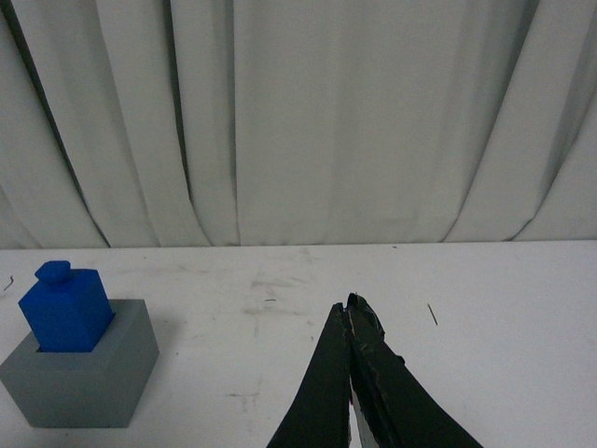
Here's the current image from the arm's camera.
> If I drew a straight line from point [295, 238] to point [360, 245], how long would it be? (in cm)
10.9 centimeters.
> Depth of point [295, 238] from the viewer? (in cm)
60.3 centimeters.
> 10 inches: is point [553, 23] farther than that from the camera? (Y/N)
Y.
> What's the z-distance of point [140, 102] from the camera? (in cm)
44.8 centimeters.
